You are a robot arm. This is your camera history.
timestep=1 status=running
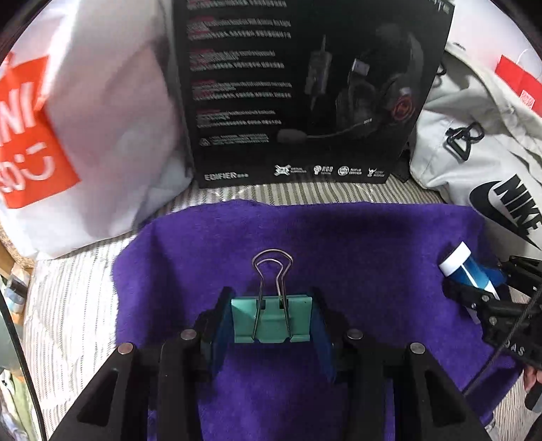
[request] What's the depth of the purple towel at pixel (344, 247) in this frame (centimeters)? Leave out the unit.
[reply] 16.2
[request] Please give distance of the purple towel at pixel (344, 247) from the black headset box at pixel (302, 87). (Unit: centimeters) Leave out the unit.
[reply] 12.5
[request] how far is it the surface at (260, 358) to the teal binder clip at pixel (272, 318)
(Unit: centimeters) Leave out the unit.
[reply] 3.9
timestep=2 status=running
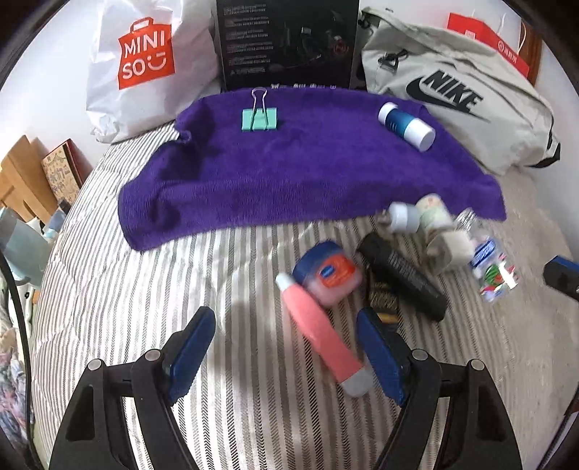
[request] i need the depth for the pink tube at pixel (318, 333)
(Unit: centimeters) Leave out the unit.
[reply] 11.7
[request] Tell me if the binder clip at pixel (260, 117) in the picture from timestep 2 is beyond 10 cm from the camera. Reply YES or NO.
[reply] YES
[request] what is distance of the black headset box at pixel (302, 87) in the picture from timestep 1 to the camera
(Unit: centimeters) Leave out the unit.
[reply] 13.4
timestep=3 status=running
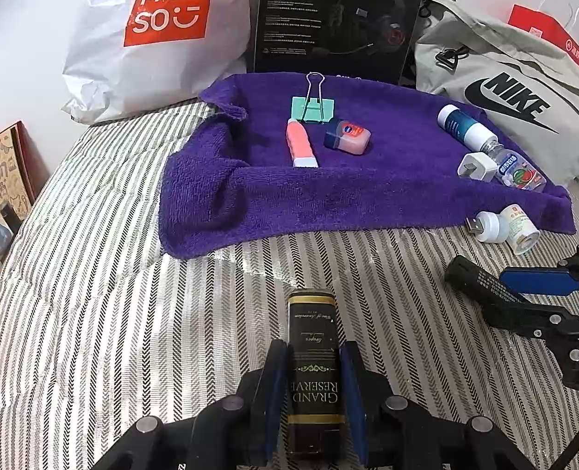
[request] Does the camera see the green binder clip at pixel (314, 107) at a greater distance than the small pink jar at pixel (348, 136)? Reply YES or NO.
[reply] YES
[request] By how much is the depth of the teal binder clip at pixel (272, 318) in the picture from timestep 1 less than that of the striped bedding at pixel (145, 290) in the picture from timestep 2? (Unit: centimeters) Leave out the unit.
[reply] 3.9
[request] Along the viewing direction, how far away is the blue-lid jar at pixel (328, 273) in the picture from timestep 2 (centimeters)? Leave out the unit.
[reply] 12.7
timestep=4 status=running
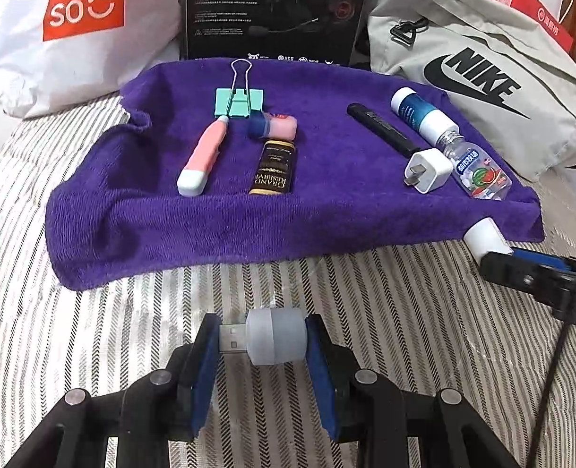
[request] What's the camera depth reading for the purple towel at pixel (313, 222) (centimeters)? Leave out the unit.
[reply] 14.5
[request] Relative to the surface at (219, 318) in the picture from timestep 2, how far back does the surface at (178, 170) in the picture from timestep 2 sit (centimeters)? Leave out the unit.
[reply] 3.7
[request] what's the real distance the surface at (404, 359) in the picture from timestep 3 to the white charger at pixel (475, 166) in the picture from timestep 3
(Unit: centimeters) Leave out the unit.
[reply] 18.9
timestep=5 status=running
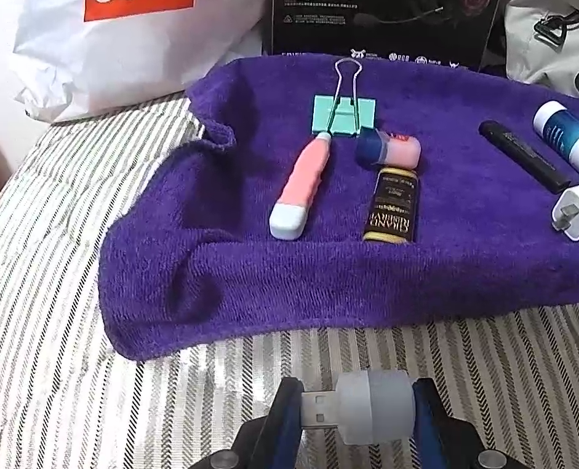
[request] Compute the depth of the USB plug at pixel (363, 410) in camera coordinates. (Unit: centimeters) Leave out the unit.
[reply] 9.5
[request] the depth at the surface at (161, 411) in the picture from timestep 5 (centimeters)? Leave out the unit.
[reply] 13.2
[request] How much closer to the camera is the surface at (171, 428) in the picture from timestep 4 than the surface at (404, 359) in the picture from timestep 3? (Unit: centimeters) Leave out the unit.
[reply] 6.0
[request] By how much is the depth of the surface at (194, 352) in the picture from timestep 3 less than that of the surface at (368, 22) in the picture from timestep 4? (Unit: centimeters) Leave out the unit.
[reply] 18.7
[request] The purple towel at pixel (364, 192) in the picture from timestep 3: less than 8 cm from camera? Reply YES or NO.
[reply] NO
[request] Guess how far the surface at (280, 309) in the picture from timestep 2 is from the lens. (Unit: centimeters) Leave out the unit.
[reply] 13.5
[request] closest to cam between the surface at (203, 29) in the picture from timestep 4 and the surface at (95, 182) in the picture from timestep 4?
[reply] surface at (95, 182) in the picture from timestep 4
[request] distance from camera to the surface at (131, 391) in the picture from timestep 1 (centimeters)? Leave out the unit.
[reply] 4.1
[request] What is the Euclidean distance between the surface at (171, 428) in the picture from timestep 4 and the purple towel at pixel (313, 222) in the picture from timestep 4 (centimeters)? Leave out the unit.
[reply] 11.1
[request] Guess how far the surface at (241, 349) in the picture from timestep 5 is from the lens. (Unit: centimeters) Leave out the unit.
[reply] 15.0
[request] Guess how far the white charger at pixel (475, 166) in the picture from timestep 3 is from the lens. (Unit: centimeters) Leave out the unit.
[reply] 21.0
